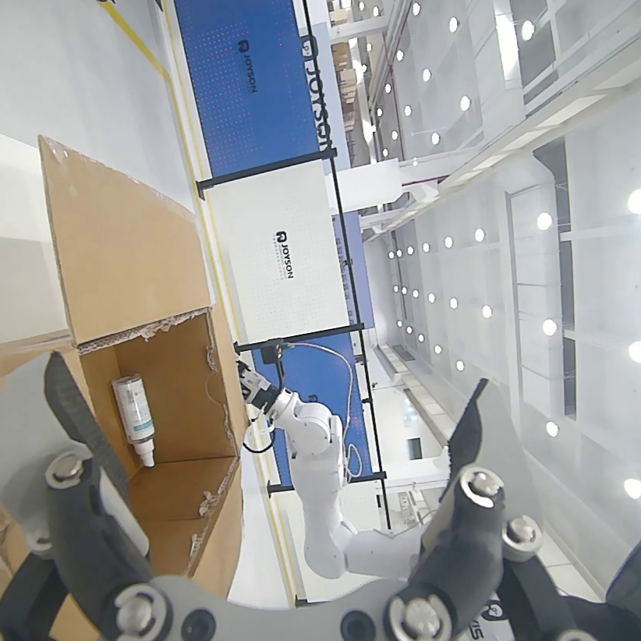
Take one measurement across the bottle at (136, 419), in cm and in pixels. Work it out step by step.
Actual size ~ 13.6 cm
Edges: (125, 376), (148, 466)
Size in the image = sqrt((148 - 125)**2 + (466 - 376)**2) = 93 px
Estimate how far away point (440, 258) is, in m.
7.025
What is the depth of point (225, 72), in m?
2.790
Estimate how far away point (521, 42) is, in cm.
408.5
